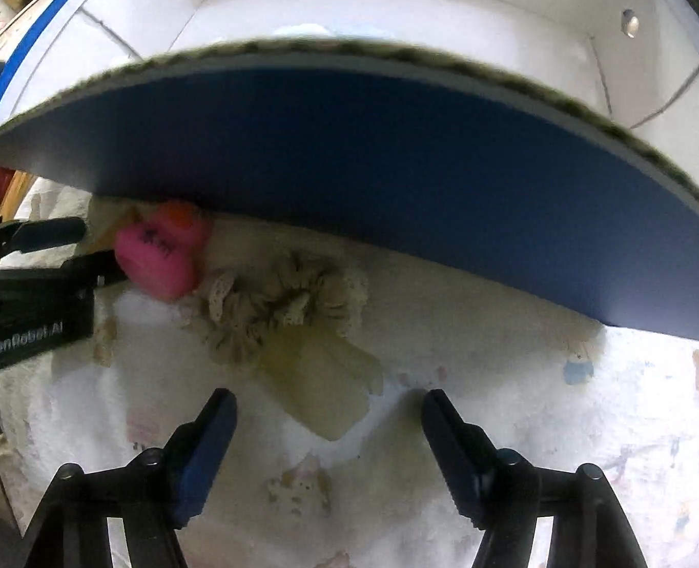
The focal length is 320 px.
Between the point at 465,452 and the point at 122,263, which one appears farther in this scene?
the point at 122,263

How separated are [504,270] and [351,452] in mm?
94

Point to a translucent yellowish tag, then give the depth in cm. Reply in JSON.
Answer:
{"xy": [327, 388], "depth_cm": 11.7}

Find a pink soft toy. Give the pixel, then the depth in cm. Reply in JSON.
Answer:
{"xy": [160, 255], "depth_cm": 11.5}

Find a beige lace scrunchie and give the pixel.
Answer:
[276, 311]

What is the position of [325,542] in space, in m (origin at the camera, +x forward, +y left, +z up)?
(0.101, 0.008, -0.109)

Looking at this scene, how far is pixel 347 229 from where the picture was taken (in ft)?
0.41

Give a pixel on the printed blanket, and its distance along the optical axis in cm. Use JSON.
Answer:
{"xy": [537, 443], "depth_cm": 10.7}

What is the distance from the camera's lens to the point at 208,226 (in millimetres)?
139

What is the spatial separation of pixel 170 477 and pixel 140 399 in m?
0.09

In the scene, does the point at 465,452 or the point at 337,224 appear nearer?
the point at 465,452

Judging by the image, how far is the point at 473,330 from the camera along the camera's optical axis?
0.12 m

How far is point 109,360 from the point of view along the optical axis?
0.13 meters

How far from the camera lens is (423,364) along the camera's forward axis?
4.81 inches

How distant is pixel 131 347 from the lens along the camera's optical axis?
13.3 cm

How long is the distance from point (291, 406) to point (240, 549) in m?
0.08

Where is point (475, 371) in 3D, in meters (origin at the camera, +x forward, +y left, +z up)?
(0.119, -0.052, -0.035)

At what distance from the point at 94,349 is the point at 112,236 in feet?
0.22

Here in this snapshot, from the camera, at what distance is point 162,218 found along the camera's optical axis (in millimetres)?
118

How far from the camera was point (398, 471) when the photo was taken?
11.0cm
